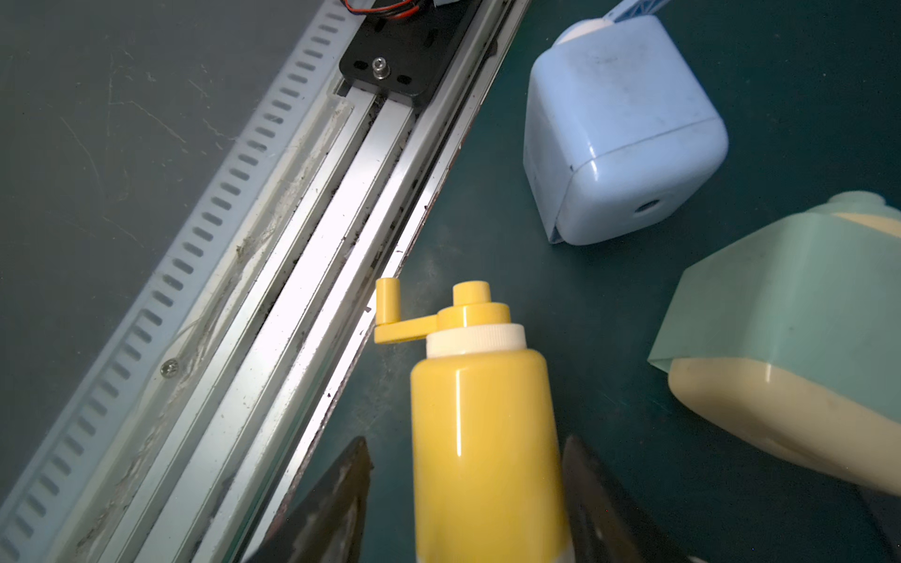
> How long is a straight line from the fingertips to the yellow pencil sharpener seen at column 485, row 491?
1.3 cm
